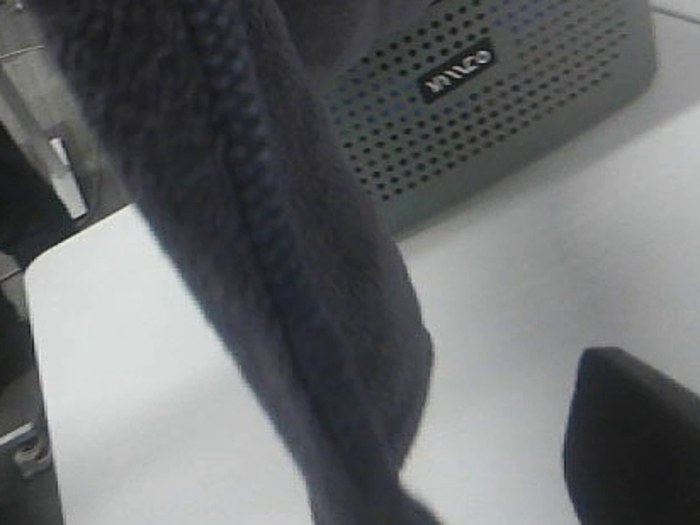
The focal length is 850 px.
Still short of the grey perforated basket @ (517, 62) after the jaws advance 20cm straight ahead? Answer: Yes.
Which side of the fingers is the grey perforated basket @ (517, 62) on, and how far over? Answer in cm. Answer: 16.4cm to the right.
